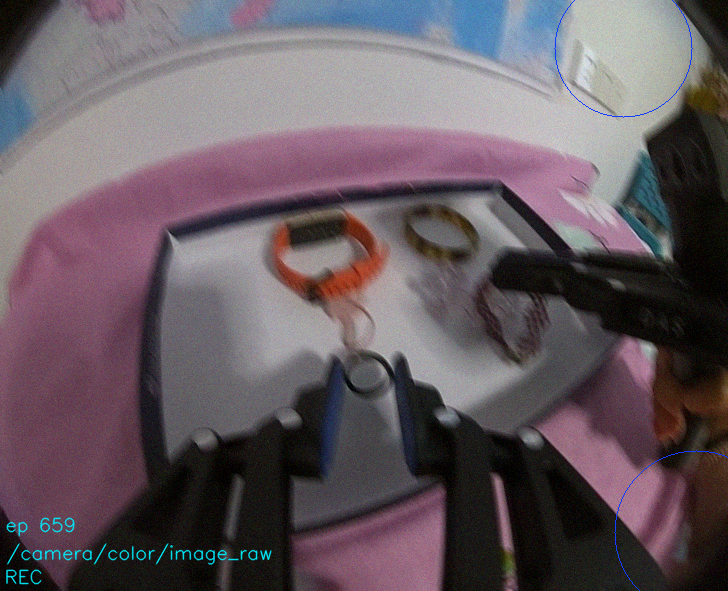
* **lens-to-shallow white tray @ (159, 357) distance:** 11 cm
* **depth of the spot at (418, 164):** 29 cm
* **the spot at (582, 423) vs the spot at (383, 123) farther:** the spot at (383, 123)
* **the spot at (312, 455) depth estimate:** 7 cm
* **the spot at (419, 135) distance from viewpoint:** 28 cm
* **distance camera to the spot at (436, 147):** 29 cm
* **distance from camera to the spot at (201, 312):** 15 cm
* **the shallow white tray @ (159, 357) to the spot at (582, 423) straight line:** 25 cm
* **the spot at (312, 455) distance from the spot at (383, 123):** 31 cm
